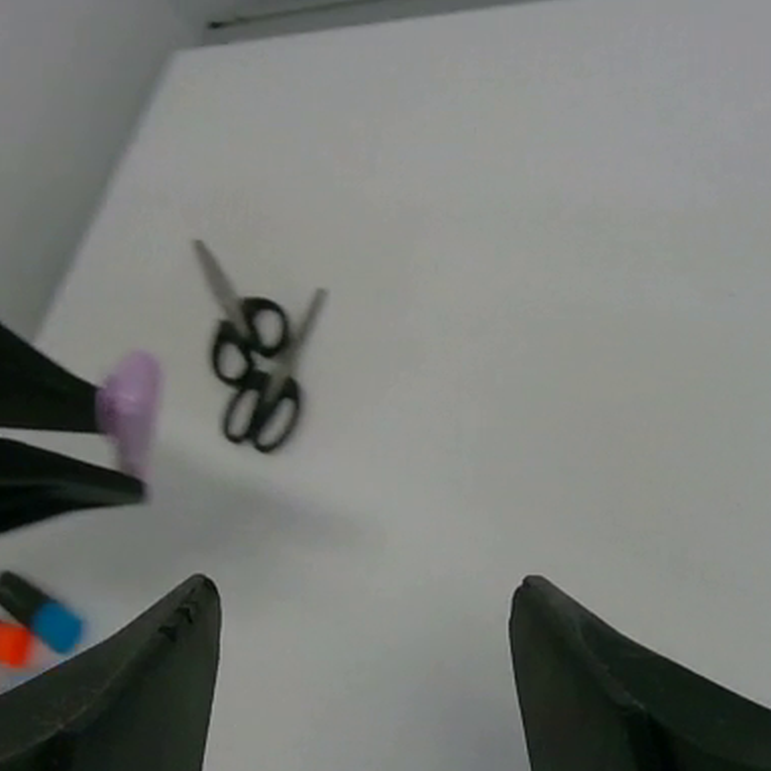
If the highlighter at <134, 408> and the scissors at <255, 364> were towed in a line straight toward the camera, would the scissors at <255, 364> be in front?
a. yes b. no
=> b.
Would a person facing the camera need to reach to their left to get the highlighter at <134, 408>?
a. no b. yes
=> a.
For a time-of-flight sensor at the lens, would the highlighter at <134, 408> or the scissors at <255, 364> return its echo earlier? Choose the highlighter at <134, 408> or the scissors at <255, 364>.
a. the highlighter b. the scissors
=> a.
